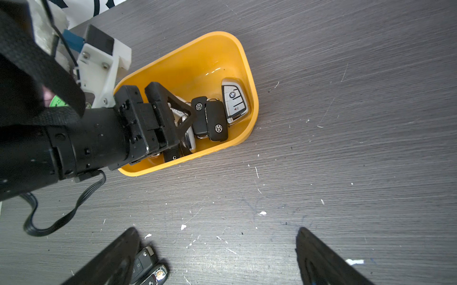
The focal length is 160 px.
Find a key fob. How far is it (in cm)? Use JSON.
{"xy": [216, 121], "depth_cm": 25.4}
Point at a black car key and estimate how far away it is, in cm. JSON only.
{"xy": [199, 126], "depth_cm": 26.3}
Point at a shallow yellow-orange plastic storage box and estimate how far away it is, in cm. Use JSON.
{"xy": [191, 71], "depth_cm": 28.8}
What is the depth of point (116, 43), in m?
0.180
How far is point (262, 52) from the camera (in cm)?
27.5
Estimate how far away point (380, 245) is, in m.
0.191
